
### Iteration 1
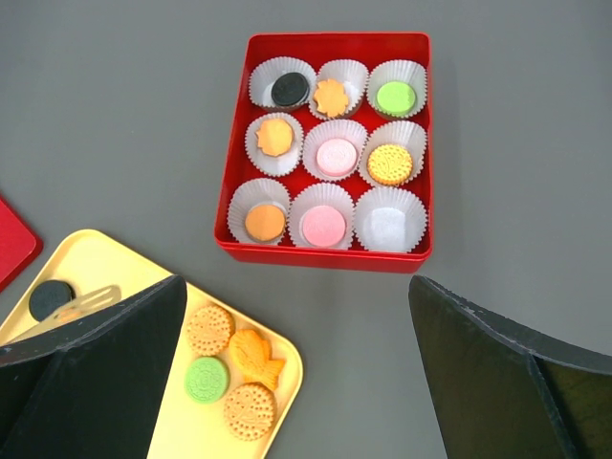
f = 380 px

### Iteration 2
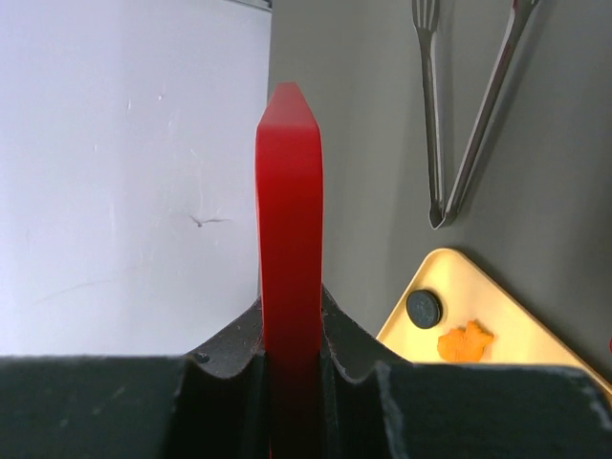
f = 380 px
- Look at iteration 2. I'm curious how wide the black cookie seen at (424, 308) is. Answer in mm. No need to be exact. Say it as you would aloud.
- forty-four millimetres
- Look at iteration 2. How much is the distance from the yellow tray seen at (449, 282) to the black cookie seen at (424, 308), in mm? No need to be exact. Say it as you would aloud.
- forty-five millimetres
